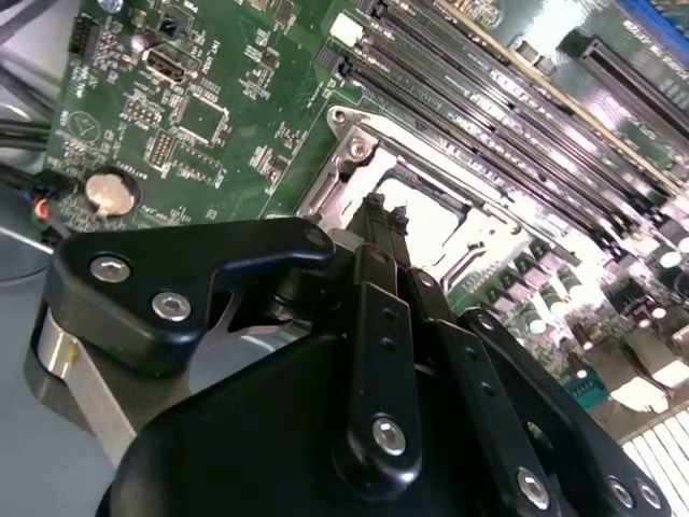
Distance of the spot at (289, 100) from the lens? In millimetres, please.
The spot at (289, 100) sits about 163 mm away.

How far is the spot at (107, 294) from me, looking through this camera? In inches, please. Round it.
About 3 in.

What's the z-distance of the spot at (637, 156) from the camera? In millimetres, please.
It's 169 mm away.

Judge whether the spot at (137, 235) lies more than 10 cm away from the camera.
no

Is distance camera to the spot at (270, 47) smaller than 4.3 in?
no

